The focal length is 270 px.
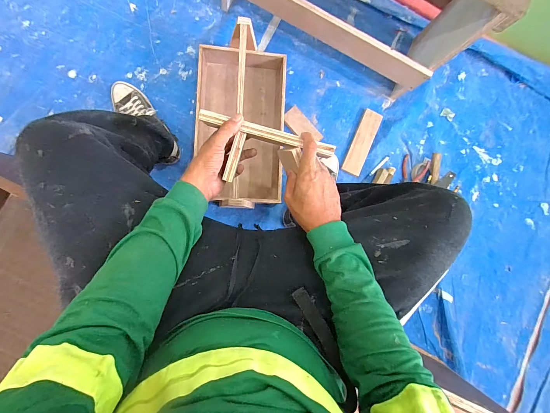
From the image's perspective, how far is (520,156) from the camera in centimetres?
101.0

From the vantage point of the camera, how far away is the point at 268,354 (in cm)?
32.8

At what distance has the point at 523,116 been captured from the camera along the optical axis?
1018 mm

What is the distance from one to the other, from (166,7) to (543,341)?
1791mm

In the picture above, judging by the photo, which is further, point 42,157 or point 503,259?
point 503,259

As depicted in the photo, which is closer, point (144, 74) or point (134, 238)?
point (134, 238)

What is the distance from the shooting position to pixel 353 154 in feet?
3.043

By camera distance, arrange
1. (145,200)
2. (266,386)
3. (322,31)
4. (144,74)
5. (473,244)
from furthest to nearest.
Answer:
(473,244), (144,74), (322,31), (145,200), (266,386)

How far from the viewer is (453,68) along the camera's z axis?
983 millimetres

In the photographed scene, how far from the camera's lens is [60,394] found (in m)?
0.229

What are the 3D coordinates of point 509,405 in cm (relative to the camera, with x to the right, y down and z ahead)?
(84.1, 71.3, 96.2)

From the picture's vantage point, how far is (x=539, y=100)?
3.303ft

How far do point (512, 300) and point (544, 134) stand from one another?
2.097ft

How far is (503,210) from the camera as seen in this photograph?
3.265 feet

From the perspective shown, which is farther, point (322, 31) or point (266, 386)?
point (322, 31)

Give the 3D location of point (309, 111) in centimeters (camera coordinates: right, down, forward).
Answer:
(11.9, -32.9, 92.5)

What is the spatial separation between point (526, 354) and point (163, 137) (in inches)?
57.34

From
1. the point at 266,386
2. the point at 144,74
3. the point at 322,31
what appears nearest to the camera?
the point at 266,386

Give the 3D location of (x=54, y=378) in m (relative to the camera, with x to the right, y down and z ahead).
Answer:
(-0.192, 0.150, 0.234)

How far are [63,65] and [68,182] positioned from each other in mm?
709

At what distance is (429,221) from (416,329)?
0.707 meters

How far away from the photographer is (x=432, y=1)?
86.3cm

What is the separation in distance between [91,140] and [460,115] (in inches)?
45.31
